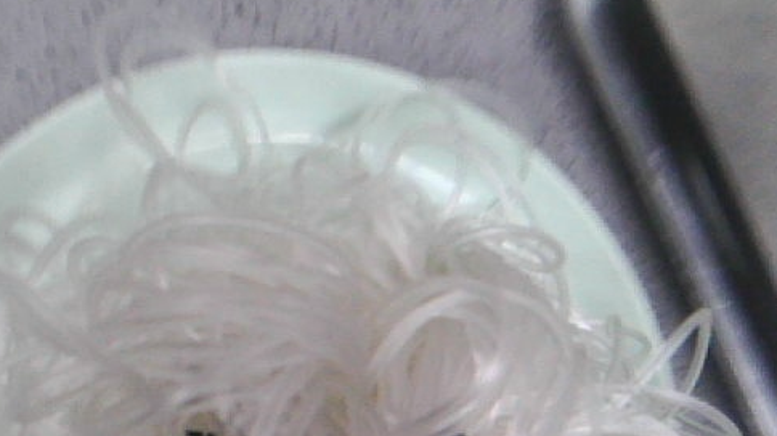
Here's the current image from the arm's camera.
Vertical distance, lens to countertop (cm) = 19.5
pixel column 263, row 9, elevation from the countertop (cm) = 0.0
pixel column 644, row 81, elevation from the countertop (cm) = 1.8
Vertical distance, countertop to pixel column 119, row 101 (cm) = 2.2
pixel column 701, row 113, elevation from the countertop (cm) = 3.2
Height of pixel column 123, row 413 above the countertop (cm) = 5.8
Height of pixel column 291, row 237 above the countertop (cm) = 5.7
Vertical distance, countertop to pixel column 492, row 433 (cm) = 7.8
